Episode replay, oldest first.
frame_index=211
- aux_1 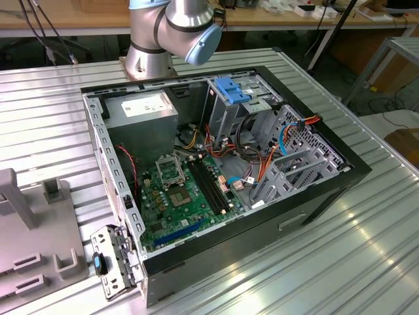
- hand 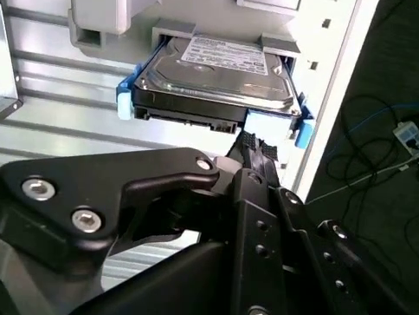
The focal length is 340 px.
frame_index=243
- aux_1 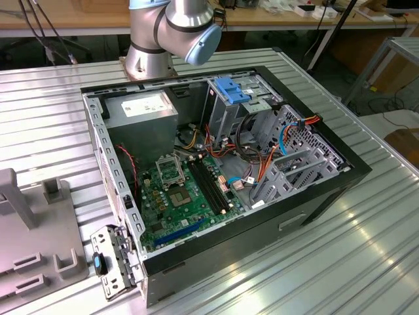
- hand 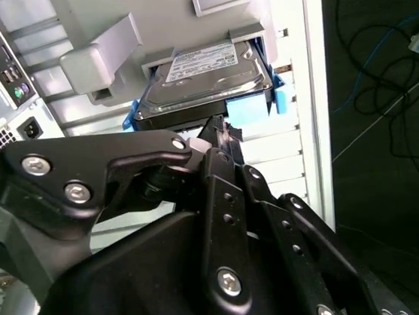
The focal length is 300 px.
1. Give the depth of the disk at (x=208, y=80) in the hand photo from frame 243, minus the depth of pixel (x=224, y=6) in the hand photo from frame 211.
-88 millimetres.
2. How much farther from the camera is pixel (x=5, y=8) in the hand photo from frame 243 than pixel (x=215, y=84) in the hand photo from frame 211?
93 millimetres.
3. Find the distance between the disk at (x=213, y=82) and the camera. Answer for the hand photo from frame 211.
214 millimetres.
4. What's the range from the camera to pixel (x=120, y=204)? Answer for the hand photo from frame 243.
101 millimetres.
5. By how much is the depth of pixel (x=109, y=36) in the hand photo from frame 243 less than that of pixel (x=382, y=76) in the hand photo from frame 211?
898 millimetres.
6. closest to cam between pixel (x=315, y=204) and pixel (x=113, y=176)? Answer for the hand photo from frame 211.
Pixel (x=113, y=176).
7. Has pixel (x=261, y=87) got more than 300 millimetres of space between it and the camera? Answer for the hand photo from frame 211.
No.
